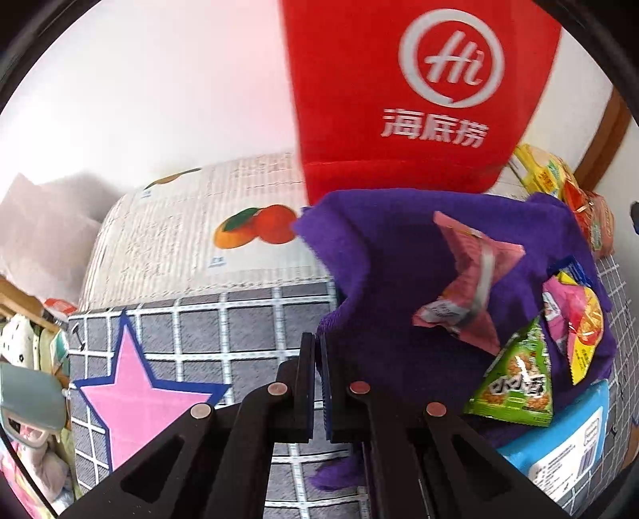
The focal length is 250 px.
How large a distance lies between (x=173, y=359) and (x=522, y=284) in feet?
1.070

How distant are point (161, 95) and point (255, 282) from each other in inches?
9.50

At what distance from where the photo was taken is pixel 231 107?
21.8 cm

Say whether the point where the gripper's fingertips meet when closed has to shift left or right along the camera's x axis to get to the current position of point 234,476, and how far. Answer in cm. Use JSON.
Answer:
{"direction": "left", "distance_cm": 1.9}

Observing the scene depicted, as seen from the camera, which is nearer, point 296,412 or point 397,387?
point 296,412

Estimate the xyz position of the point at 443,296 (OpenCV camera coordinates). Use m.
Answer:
(0.091, 0.014, 0.158)

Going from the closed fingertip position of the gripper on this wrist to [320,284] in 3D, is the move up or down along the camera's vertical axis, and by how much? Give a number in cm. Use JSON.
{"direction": "up", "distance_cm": 2.9}

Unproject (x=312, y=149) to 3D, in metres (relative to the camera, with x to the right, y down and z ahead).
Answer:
(-0.002, -0.101, 0.176)

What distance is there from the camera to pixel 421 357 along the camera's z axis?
0.153 meters

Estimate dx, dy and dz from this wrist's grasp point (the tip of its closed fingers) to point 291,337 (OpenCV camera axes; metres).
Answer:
(-0.017, 0.009, 0.042)

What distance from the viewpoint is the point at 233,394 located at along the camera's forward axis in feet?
0.508

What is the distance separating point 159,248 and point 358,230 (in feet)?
0.650

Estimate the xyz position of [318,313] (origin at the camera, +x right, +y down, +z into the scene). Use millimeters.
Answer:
(3, 27, 180)

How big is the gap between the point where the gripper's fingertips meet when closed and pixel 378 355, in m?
0.047

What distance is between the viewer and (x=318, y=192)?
8.55 inches

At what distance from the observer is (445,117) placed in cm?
14.1

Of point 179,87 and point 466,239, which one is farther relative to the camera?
point 179,87

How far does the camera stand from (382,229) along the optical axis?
0.614ft

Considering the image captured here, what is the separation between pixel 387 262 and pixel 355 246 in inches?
1.41

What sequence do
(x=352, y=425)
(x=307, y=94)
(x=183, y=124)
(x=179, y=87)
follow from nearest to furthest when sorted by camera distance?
(x=352, y=425), (x=307, y=94), (x=179, y=87), (x=183, y=124)

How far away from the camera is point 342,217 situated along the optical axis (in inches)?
6.99

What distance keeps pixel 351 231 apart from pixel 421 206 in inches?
2.83

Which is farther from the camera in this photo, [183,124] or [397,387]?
[183,124]

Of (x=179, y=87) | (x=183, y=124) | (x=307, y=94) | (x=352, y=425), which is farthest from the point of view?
(x=183, y=124)

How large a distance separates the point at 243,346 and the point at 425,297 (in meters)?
0.139

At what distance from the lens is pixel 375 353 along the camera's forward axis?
14.8 centimetres

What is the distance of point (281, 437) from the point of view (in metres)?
0.064
